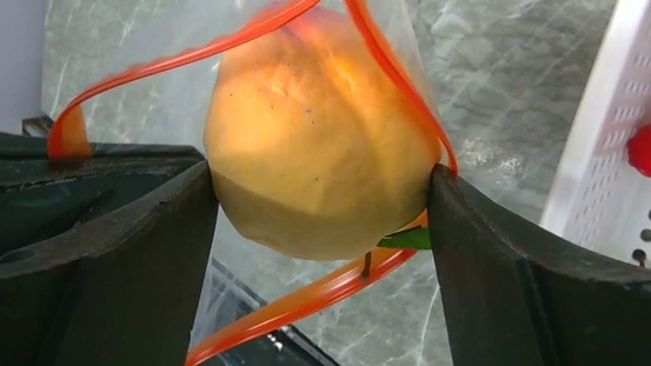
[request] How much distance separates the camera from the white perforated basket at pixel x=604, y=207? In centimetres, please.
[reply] ~22.4 cm
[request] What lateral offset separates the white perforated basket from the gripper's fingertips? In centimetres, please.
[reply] right by 13.6 cm
